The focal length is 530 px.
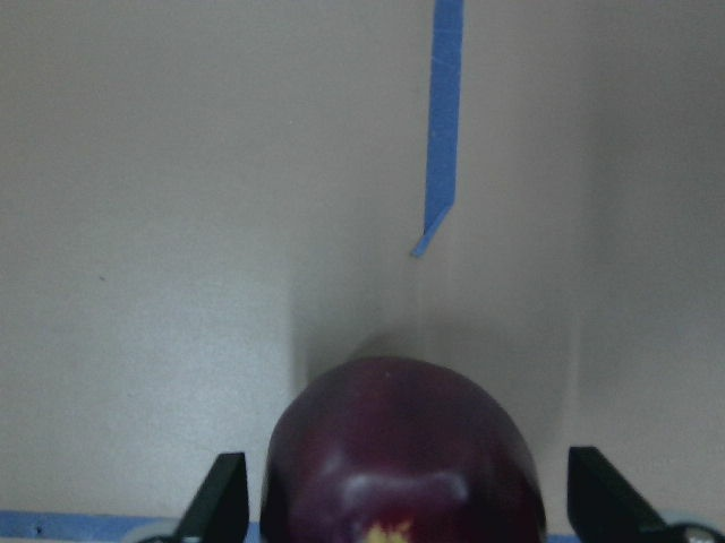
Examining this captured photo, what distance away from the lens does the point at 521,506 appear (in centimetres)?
13.3

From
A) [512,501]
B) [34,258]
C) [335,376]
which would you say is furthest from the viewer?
[34,258]

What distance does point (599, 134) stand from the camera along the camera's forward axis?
17.3 cm

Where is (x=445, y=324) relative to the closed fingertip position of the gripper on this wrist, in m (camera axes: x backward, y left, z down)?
(-0.017, -0.016, -0.041)

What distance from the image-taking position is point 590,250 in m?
0.17

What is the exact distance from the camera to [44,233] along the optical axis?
178 mm

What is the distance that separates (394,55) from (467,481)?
13.1cm

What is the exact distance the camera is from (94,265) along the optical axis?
0.18 metres

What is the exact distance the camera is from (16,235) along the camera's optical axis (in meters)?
0.18

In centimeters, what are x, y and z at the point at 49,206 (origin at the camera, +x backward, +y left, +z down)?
(-17.8, 10.7, -2.3)

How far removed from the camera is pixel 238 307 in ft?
0.59

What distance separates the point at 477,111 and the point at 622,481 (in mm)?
117

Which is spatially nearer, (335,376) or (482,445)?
(482,445)

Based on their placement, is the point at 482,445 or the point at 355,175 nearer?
the point at 482,445

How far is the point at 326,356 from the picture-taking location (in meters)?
0.18

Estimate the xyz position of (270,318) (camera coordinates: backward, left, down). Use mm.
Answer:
(-179, 32, 15)

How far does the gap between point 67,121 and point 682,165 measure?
0.20 m

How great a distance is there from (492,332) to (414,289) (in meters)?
0.03

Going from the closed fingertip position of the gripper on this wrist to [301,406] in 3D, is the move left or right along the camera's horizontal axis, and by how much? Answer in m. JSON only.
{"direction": "left", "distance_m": 0.030}

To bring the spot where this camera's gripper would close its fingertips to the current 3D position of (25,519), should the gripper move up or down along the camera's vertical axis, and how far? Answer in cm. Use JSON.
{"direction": "down", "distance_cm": 3.0}

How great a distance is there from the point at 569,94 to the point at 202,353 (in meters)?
0.15

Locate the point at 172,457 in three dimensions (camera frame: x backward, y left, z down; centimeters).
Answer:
(-18.2, 6.6, 6.4)

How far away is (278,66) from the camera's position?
0.17 metres

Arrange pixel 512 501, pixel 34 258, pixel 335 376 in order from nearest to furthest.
pixel 512 501 < pixel 335 376 < pixel 34 258

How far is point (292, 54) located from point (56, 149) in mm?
86

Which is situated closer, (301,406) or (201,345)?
(301,406)

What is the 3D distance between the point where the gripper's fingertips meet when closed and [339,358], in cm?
4.0
